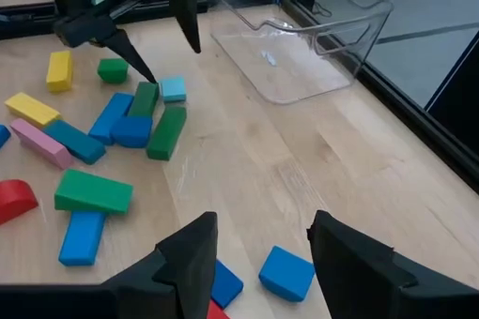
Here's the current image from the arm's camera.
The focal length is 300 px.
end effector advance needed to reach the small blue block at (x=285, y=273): 4 in.
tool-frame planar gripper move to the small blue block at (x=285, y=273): Right 1 in / down 4 in.
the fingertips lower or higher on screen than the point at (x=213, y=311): Higher.
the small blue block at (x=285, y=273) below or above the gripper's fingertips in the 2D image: Below.
